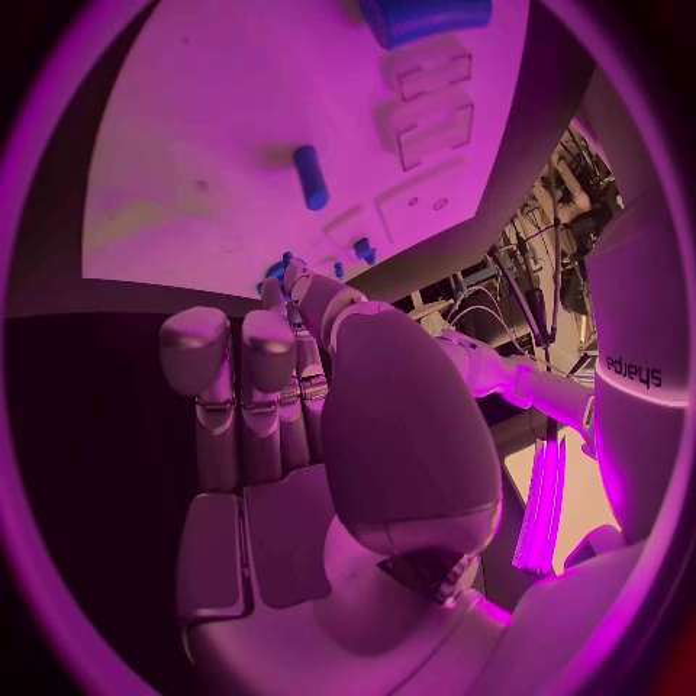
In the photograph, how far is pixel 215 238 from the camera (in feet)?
0.507

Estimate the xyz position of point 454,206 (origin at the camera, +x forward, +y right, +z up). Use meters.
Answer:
(0.240, 0.171, 0.172)

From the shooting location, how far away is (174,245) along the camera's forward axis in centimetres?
13.3

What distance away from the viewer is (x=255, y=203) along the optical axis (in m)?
0.144

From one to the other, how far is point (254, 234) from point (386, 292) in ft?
1.505

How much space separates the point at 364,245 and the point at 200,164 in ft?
0.675

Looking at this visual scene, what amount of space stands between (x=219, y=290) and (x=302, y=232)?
13.5 centimetres

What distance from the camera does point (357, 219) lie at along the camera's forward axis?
214 millimetres

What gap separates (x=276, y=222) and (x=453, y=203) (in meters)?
0.247

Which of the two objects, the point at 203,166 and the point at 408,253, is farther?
the point at 408,253

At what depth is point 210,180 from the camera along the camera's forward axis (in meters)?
0.102

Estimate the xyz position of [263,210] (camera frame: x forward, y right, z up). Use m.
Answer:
(0.154, -0.073, 0.101)

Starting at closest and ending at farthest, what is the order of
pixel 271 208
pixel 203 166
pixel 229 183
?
pixel 203 166 < pixel 229 183 < pixel 271 208

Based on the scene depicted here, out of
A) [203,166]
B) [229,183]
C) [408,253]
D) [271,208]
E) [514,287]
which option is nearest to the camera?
[203,166]

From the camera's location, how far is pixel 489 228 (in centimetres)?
35.2

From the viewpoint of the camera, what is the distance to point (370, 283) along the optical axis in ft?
1.489

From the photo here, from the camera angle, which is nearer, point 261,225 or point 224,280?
point 261,225

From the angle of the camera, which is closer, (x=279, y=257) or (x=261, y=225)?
(x=261, y=225)

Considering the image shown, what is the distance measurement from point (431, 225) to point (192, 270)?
34.1 cm

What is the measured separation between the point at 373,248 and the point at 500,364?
37.0 cm

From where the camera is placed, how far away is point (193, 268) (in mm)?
173

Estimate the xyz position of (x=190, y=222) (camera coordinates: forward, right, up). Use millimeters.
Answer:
(123, -129, 85)

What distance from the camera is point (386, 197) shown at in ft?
0.633
